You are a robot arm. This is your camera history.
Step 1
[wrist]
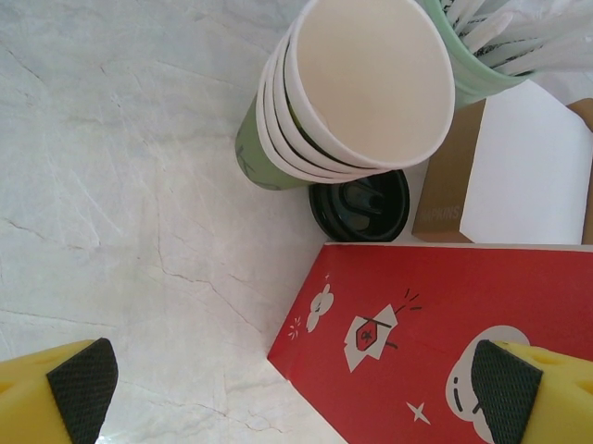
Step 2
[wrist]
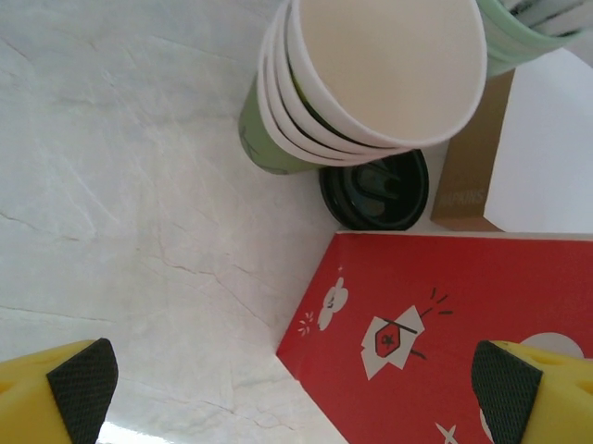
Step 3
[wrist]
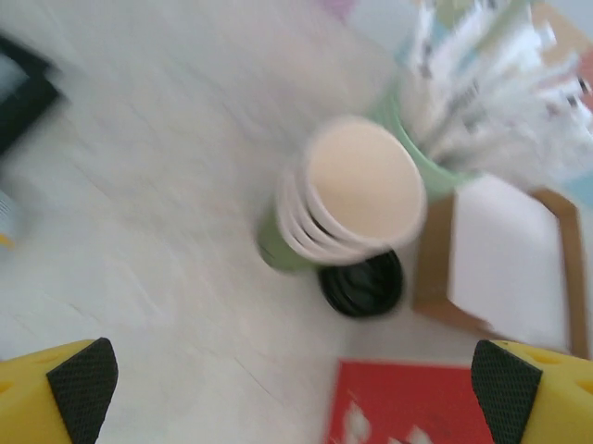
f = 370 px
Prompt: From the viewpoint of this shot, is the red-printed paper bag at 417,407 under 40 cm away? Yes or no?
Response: Yes

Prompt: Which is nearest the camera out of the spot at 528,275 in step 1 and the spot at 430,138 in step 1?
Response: spot at 528,275 in step 1

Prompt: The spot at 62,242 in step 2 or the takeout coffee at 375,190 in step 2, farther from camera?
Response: takeout coffee at 375,190 in step 2

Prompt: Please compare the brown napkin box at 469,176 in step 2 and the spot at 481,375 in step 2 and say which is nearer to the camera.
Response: spot at 481,375 in step 2

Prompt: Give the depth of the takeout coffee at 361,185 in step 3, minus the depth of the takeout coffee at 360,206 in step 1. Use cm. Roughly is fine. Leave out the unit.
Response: -5

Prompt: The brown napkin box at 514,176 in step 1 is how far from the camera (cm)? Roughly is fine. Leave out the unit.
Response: 36

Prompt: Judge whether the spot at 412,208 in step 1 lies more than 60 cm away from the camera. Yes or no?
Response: No

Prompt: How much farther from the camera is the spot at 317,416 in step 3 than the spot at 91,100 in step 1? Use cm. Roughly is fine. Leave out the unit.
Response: 7

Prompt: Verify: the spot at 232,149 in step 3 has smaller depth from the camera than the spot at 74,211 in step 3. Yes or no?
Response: No

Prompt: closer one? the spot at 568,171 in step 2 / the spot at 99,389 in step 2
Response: spot at 99,389 in step 2

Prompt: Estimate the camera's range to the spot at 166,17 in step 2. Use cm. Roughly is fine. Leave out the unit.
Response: 26

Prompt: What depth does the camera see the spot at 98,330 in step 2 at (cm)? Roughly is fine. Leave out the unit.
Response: 24

